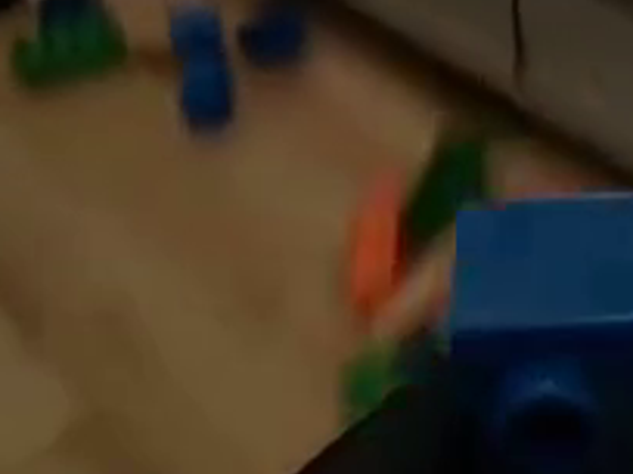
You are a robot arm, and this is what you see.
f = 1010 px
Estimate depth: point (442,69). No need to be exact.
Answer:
58 centimeters.
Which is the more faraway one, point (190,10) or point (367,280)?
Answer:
Point (190,10).
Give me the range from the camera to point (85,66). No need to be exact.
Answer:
66 centimeters.
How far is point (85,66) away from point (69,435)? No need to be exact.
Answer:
26 centimeters.
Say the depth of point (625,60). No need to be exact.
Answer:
182 centimeters.
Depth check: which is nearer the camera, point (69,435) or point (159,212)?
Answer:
Point (69,435).
